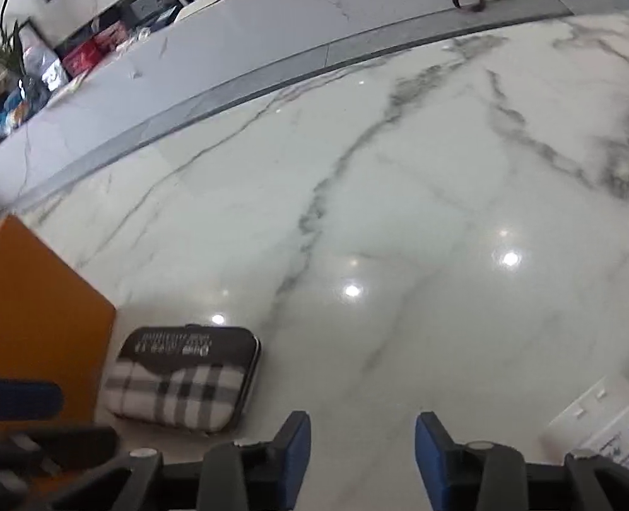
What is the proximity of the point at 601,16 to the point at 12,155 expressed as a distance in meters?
2.384

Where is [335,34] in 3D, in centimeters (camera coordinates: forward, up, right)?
(150.7, 76.6, 5.5)

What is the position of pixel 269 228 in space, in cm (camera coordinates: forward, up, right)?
(32.2, 1.8, -3.1)

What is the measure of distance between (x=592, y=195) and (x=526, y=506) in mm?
215

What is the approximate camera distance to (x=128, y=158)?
1.739 ft

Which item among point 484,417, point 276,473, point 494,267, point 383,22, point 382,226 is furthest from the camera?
point 383,22

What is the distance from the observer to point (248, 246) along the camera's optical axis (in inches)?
12.55

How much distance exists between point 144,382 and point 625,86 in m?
0.374

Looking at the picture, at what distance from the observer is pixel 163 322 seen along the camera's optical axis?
1.016ft

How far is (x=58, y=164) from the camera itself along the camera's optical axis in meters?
1.991

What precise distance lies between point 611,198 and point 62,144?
2.192 meters

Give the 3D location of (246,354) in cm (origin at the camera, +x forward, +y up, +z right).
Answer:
(24.0, -5.0, -3.5)

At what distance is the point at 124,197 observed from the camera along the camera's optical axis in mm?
464

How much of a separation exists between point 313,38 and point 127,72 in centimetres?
72.3

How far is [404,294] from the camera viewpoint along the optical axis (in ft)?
0.783

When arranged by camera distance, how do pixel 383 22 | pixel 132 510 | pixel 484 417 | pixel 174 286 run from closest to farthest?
pixel 132 510 < pixel 484 417 < pixel 174 286 < pixel 383 22

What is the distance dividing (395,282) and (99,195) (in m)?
0.398

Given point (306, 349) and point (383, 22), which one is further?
point (383, 22)

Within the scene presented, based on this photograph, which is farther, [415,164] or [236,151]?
[236,151]

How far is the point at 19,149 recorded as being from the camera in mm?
1917

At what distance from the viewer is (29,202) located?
198.9 centimetres

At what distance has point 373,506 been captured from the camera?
0.175m

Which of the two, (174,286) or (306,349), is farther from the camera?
(174,286)
